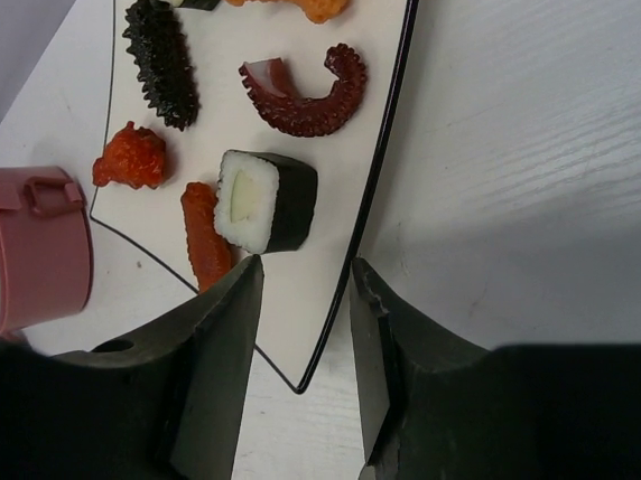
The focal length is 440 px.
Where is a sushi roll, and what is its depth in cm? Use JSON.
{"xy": [268, 189], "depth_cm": 17.8}
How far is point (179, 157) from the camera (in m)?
0.26
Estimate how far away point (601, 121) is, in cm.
13.0
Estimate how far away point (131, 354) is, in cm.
6.7
